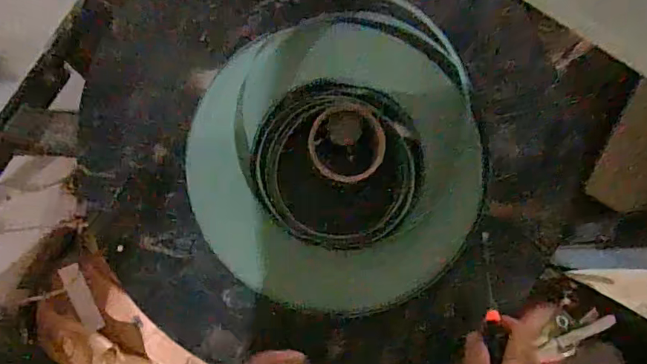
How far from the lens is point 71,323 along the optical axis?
3.481 ft

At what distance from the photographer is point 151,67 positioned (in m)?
0.59

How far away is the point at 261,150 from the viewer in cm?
56.4

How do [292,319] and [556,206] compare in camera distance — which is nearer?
[292,319]

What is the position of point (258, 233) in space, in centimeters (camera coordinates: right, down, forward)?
(-7.3, 5.8, 56.4)

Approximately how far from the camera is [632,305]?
3.323 feet

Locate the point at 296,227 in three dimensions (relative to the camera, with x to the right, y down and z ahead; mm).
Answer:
(-30, 52, 569)

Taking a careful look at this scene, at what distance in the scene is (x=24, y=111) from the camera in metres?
0.58

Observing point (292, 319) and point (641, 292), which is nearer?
point (292, 319)

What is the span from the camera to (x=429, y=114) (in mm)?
601

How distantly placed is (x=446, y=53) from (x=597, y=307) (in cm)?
74.9

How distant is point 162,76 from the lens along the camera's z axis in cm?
58.9

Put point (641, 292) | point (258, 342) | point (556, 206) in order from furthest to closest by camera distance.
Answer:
1. point (641, 292)
2. point (556, 206)
3. point (258, 342)

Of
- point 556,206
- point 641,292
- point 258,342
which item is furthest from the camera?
point 641,292

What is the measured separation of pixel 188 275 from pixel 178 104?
0.642 ft

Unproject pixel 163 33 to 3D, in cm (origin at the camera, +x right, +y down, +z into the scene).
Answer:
(-18.7, -17.3, 59.6)

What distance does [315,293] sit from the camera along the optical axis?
22.31 inches

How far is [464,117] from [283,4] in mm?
255

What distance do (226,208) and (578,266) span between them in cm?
84.8

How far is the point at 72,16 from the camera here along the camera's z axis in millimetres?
590

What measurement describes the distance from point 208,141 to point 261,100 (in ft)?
0.24
